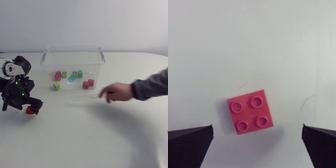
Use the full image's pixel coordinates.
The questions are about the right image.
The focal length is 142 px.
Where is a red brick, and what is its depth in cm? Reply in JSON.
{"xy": [250, 112], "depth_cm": 11.6}
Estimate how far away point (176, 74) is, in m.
0.136
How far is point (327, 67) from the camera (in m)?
0.128
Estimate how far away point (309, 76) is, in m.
0.129
